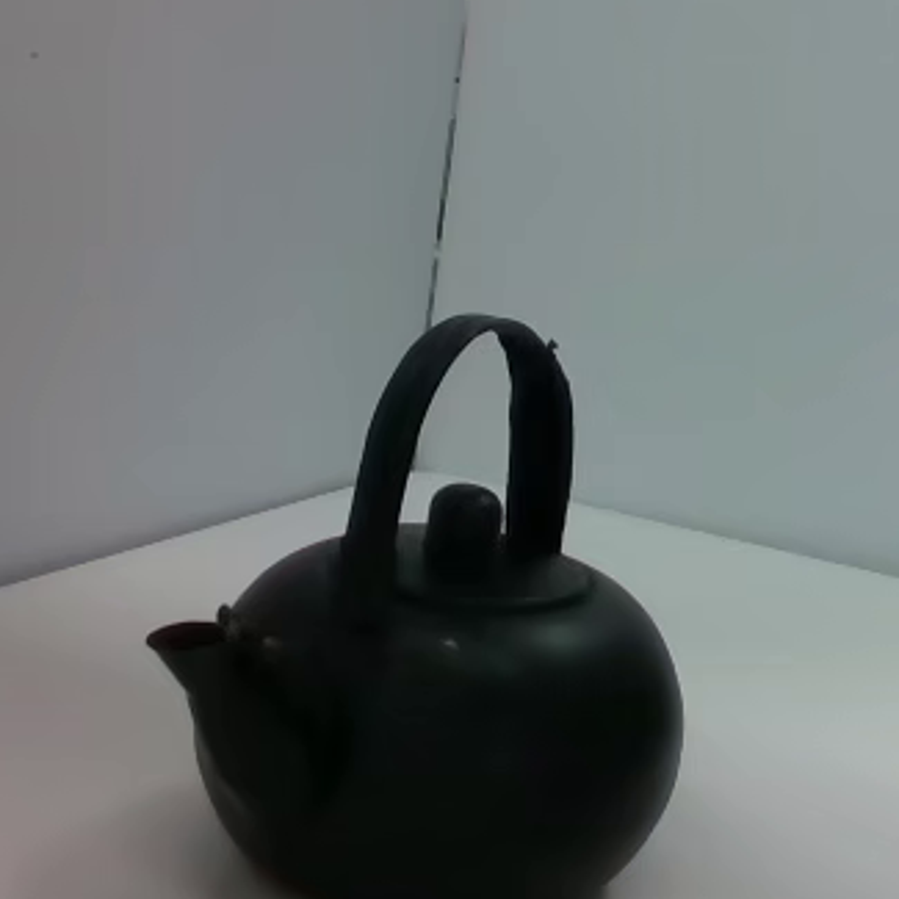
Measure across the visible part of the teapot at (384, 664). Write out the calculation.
Actual size: about 12.0 cm
Endpoints: (194, 736), (609, 581)
Size in the image = sqrt((609 - 194)^2 + (736 - 581)^2) = 443 px
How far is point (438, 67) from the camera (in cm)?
90.9
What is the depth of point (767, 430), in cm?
89.7
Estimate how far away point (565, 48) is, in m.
0.911
